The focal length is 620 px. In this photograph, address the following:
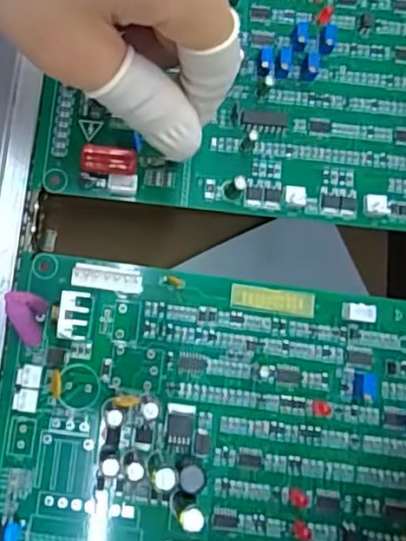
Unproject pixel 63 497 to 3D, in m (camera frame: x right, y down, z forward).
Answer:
(-0.053, 0.083, 0.245)

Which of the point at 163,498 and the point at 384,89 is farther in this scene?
the point at 384,89

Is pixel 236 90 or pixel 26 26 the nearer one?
pixel 26 26

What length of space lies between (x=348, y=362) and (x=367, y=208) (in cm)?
6.2

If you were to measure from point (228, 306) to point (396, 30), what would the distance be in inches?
5.63

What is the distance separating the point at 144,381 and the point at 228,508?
0.06 m

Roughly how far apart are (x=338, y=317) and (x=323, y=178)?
5.7 centimetres

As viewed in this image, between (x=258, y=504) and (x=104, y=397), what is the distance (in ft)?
0.23

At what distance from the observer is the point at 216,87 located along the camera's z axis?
0.627 feet

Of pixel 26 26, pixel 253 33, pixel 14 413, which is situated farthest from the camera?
pixel 253 33

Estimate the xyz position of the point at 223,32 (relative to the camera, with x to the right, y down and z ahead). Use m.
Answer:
(0.006, -0.068, 0.173)

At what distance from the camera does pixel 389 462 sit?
0.870ft

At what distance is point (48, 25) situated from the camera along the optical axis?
0.16 metres

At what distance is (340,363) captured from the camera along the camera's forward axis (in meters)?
0.27

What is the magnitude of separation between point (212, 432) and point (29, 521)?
0.08m

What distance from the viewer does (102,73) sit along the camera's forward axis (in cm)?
17.6

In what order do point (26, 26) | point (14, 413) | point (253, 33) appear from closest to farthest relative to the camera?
point (26, 26) < point (14, 413) < point (253, 33)

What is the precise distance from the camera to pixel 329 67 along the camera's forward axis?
10.70 inches

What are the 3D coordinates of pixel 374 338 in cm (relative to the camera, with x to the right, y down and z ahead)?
(6.6, 2.5, 26.8)

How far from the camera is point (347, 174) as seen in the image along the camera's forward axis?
270 millimetres

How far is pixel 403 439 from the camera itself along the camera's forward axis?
26.6 cm

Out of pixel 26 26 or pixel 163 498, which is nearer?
pixel 26 26

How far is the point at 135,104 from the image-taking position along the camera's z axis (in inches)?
7.31
